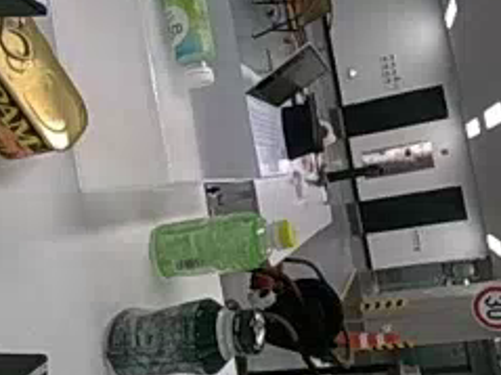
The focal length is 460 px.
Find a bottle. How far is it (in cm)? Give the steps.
Location: (223, 244)
Endpoints: (151, 250), (295, 238)
Size in pixels = √((295 − 151)² + (250 − 238)²) = 144 px
True size ≈ 15.7 cm
Depth = focal length × true size ÷ size in pixels = 460 × 15.7 ÷ 144 = 50.2 cm
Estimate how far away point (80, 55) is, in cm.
37.9
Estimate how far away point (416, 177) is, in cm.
870.1
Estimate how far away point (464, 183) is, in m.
8.491
